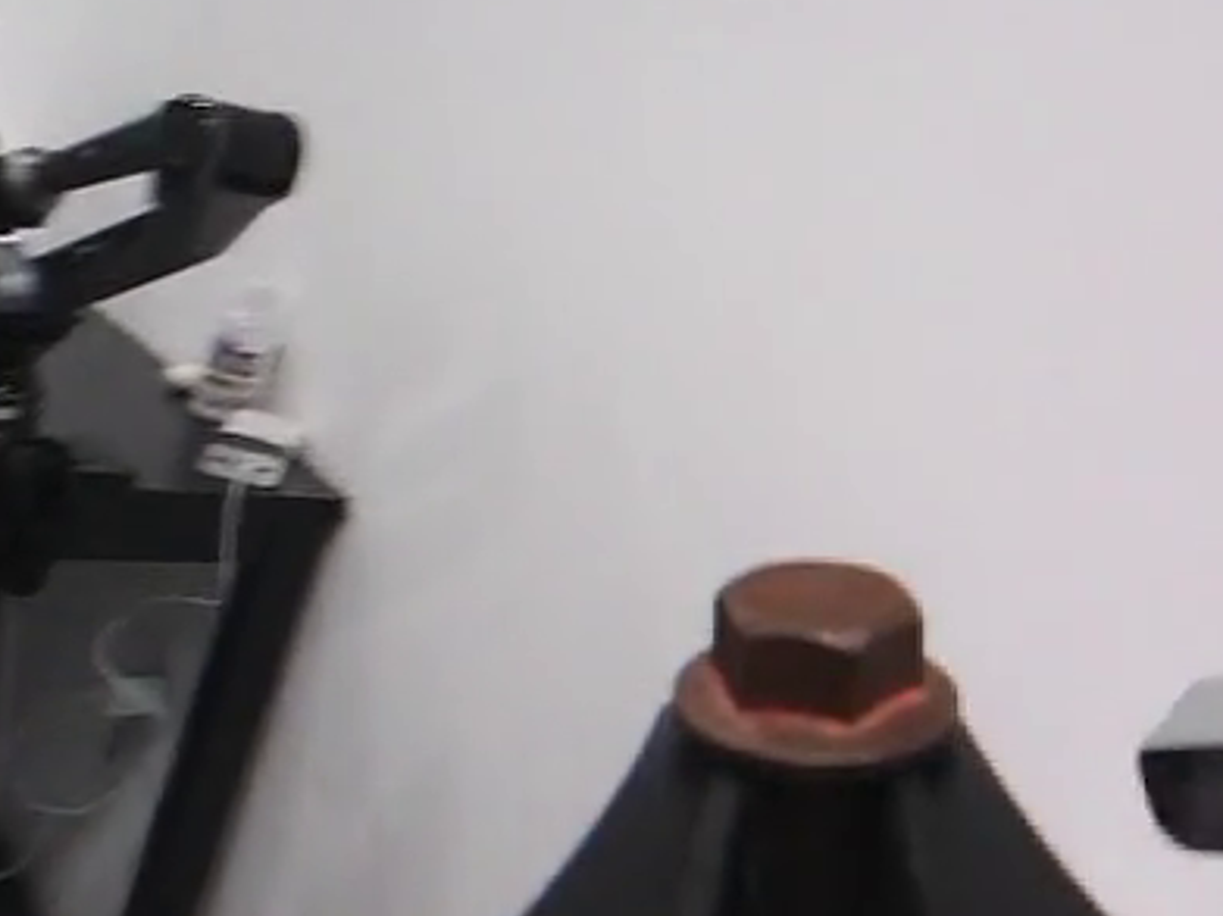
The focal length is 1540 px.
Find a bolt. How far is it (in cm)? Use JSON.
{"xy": [817, 639], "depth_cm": 10.1}
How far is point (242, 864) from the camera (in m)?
1.502
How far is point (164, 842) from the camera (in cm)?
152.9
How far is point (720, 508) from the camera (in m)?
1.088
